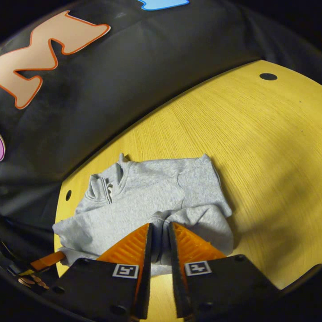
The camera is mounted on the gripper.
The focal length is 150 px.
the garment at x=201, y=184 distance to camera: 0.196 meters.
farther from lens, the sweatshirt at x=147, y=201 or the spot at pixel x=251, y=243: The sweatshirt at x=147, y=201.
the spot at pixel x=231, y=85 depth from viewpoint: 0.327 meters.
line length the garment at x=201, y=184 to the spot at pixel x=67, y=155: 0.462 meters.
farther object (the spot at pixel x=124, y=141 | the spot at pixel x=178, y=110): The spot at pixel x=124, y=141.
